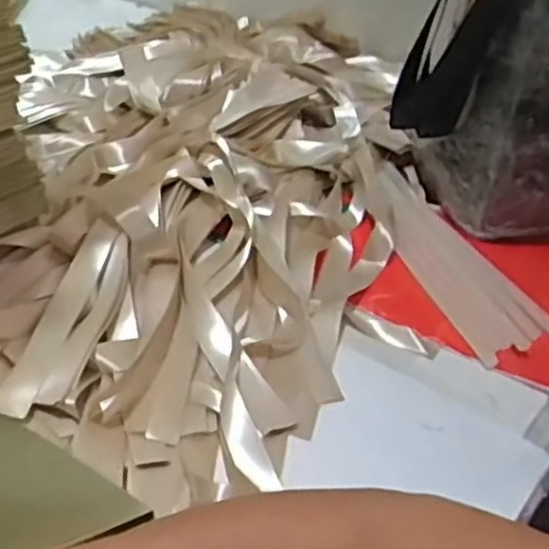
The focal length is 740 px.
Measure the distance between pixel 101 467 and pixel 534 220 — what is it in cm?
50.3

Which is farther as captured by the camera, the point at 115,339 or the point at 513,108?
the point at 513,108

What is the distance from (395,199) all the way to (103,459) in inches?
17.58

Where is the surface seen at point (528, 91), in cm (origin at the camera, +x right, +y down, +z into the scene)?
(21.9, -15.9, 71.3)

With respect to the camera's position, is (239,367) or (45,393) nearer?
(45,393)

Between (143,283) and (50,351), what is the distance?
12.2 cm

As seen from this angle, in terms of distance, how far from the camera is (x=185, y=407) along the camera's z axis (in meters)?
0.556

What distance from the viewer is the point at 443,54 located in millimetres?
771

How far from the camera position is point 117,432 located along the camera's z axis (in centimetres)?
52.7

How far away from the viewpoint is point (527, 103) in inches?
28.21

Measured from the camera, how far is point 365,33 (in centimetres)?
105.7

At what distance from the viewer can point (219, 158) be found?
0.765 metres

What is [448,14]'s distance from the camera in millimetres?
777

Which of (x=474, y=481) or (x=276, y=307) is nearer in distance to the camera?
(x=474, y=481)

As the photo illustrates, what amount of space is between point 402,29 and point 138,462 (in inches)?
27.01

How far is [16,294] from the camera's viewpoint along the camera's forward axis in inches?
24.12

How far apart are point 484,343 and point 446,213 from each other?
0.190 meters

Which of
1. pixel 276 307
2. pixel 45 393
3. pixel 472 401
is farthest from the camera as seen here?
pixel 276 307

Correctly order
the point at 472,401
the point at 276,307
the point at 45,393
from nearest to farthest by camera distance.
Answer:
1. the point at 45,393
2. the point at 472,401
3. the point at 276,307

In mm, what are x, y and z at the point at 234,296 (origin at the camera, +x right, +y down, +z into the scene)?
(-37, 21, 656)

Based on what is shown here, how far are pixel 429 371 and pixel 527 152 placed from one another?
25.4cm

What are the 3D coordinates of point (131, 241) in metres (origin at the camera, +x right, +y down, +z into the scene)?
(-0.128, -0.028, 0.653)

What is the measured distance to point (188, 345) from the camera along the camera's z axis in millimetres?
606
